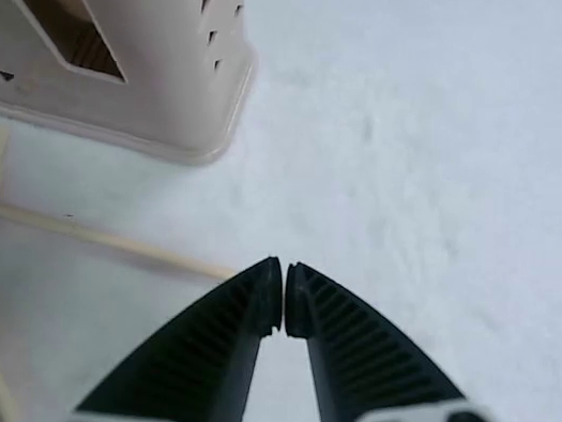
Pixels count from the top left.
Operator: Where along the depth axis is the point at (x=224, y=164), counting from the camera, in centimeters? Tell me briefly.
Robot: The point at (x=224, y=164) lies at roughly 22.1 centimeters from the camera.
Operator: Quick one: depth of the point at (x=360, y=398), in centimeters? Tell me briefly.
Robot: In camera coordinates, the point at (x=360, y=398) has a depth of 8.4 centimeters.
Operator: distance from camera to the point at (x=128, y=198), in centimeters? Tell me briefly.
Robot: From the viewpoint of this photo, the point at (x=128, y=198) is 21.7 centimeters away.
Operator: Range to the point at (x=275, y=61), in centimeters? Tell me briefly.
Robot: The point at (x=275, y=61) lies at roughly 23.9 centimeters from the camera.
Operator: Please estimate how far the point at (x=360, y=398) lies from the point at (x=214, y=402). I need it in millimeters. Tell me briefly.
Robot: The point at (x=214, y=402) lies at a distance from the point at (x=360, y=398) of about 25 millimeters.
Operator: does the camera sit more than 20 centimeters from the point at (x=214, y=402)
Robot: nope
